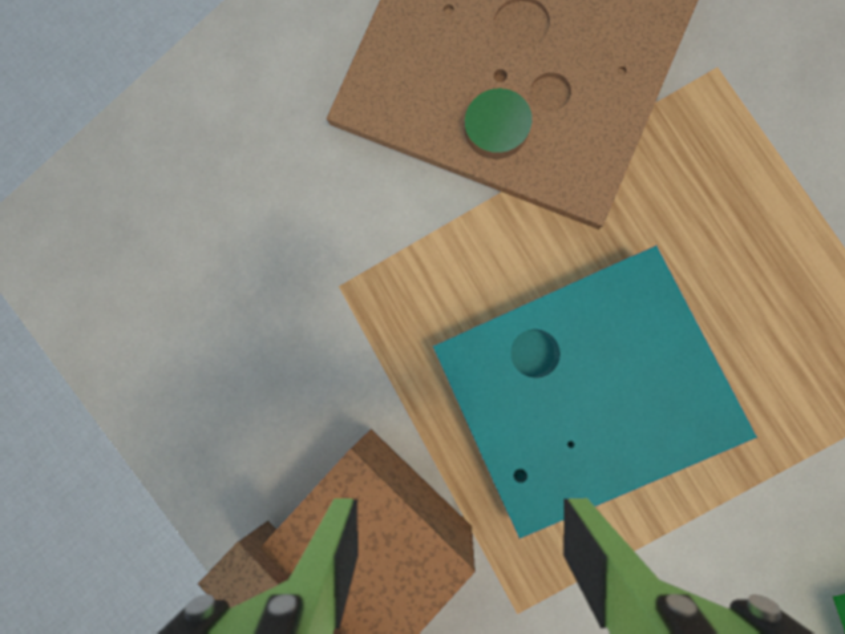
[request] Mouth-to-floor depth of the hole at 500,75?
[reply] 0.7 centimetres
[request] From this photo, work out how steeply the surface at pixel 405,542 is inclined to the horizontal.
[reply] 0°
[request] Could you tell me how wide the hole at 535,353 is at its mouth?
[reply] 3.0 centimetres
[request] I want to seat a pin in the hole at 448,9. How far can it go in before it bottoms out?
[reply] 0.4 centimetres
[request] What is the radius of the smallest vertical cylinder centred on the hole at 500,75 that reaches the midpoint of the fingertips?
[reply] 24.4 centimetres
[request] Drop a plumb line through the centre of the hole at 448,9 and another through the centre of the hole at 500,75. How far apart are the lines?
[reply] 6.4 centimetres
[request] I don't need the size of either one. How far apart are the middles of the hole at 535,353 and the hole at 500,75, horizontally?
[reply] 19.5 centimetres
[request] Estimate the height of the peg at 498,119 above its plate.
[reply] 1.0 centimetres
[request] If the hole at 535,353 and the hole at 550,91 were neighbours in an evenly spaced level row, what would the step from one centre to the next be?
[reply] 18.2 centimetres
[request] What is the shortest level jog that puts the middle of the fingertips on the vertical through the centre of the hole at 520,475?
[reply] 4.5 centimetres
